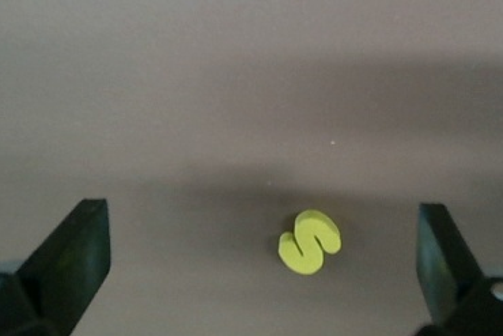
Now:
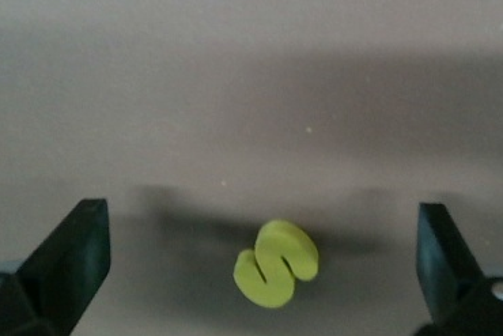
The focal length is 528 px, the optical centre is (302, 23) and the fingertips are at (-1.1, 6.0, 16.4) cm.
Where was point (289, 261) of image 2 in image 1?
[320, 239]
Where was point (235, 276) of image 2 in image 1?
[280, 251]
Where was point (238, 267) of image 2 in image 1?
[281, 245]
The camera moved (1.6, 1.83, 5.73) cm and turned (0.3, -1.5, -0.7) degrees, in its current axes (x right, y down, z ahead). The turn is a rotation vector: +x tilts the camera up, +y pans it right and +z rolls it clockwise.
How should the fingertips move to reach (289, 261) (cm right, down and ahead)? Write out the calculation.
In image 1: (320, 239)
Lens distortion: small
With the camera's turn undone = (320, 239) rotated by (-0.3, 1.5, 0.7) degrees = (331, 243)
Parallax in x = 331 − 289 = 42 px
Pixels from centre = 331 − 302 = 29 px
Depth = (focal length × move right − pixels from centre × move ahead) ÷ parallax = (528 × 1.6 − 29 × 5.73) ÷ 42 = (844.8 − 166.17) ÷ 42 = 678.63 ÷ 42 = 16.2 cm
Right of the camera = (x − centre x) × depth ÷ focal length = (289 − 302) × 16.2 ÷ 528 = -0.4 cm
Down from the camera = (y − centre y) × depth ÷ focal length = (261 − 23) × 16.2 ÷ 528 = 7.3 cm
Offset = (right, down, depth) − fingertips = (-0.4, 7.3, 16.2) − (-1.1, 6.0, 16.4) = (0.7, 1.3, -0.2) cm
Would the fingertips close on that exact spot? maybe
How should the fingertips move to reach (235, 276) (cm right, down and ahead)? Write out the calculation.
In image 1: (280, 251)
Lens distortion: small
With the camera's turn undone = (280, 251) rotated by (-0.3, 1.5, 0.7) degrees = (291, 254)
Parallax in x = 291 − 235 = 56 px
Pixels from centre = 291 − 302 = -11 px
Depth = (focal length × move right − pixels from centre × move ahead) ÷ parallax = (528 × 1.6 − (-11) × 5.73) ÷ 56 = (844.8 − (-63.03)) ÷ 56 = 907.83 ÷ 56 = 16.2 cm
Right of the camera = (x − centre x) × depth ÷ focal length = (235 − 302) × 16.2 ÷ 528 = -2.1 cm
Down from the camera = (y − centre y) × depth ÷ focal length = (276 − 23) × 16.2 ÷ 528 = 7.8 cm
Offset = (right, down, depth) − fingertips = (-2.1, 7.8, 16.2) − (-1.1, 6.0, 16.4) = (-1.0, 1.8, -0.2) cm
Would the fingertips close on that exact spot? no
